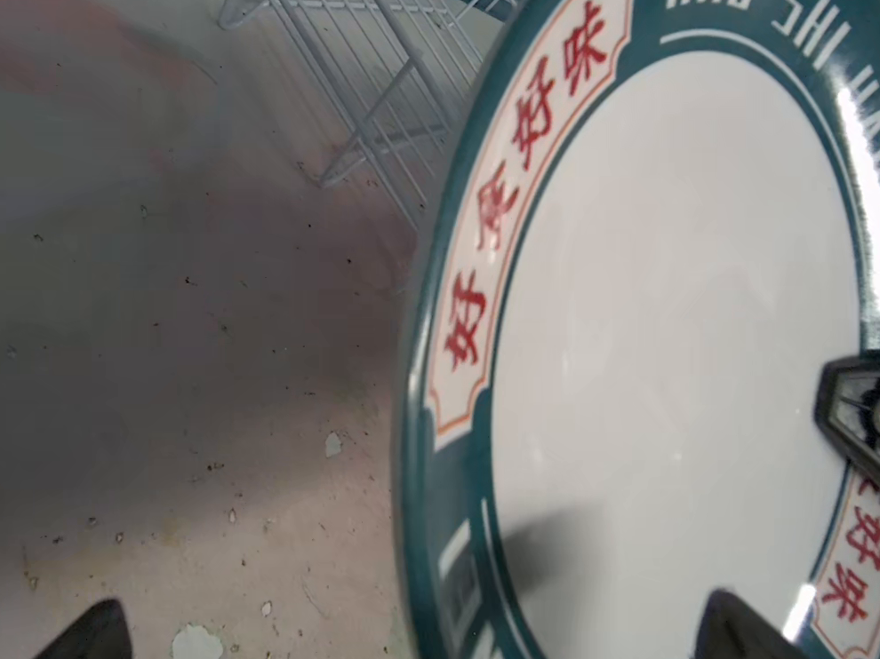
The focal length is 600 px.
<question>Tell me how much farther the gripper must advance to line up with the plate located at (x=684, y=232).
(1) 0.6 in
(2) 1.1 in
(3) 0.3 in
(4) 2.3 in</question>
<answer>(4) 2.3 in</answer>
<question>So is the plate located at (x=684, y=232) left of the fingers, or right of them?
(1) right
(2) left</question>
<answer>(1) right</answer>
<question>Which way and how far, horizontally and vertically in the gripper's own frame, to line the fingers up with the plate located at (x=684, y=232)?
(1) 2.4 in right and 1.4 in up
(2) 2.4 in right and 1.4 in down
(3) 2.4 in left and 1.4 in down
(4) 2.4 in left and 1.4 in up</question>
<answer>(1) 2.4 in right and 1.4 in up</answer>
